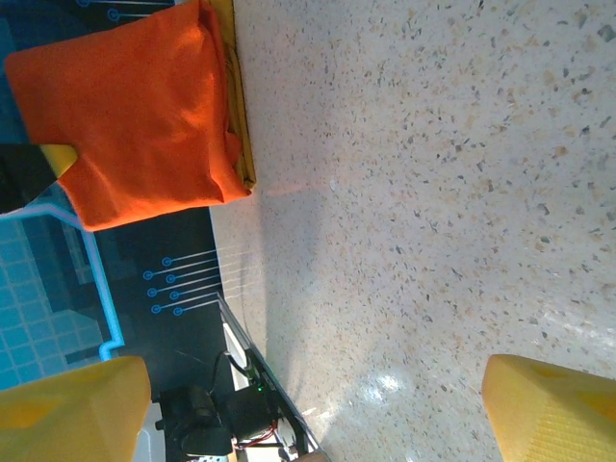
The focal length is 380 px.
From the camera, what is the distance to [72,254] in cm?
65.6

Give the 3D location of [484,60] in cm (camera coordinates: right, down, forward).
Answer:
(6.2, -6.2, 13.3)

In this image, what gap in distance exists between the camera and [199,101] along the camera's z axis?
366mm

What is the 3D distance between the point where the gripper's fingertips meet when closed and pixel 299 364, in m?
0.320

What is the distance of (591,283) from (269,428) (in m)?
0.487

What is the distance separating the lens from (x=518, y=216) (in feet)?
0.439

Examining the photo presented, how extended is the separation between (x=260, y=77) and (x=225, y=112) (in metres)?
0.063

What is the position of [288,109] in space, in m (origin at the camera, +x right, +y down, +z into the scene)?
(-0.016, -0.097, 0.291)

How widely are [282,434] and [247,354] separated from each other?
0.142 meters

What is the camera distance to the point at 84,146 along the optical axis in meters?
0.391

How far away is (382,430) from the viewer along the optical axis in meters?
0.262

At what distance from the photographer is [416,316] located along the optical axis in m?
0.200

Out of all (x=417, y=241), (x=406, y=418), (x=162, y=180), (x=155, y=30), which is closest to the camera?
(x=417, y=241)

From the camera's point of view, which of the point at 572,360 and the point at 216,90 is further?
the point at 216,90

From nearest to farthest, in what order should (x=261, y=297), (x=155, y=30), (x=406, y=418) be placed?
(x=406, y=418), (x=155, y=30), (x=261, y=297)

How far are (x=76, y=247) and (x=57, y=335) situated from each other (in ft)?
0.548

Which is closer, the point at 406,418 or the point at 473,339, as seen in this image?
the point at 473,339

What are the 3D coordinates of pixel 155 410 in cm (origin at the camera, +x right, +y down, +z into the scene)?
(-19.4, 22.2, 47.1)

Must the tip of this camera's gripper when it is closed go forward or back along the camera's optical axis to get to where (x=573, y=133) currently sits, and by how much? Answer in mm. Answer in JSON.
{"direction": "forward", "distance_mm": 19}

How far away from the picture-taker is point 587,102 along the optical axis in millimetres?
107

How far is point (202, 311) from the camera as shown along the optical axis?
78.9 centimetres

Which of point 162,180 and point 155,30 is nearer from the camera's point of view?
point 155,30

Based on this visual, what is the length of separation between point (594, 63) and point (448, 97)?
0.054m

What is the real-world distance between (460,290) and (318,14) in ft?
0.583

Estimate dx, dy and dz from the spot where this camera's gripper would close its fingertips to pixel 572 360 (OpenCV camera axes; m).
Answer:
(0.088, 0.008, 0.034)

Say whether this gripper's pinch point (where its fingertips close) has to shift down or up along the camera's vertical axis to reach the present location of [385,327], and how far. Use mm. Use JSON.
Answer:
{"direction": "down", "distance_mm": 22}

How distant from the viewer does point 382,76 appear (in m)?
0.184
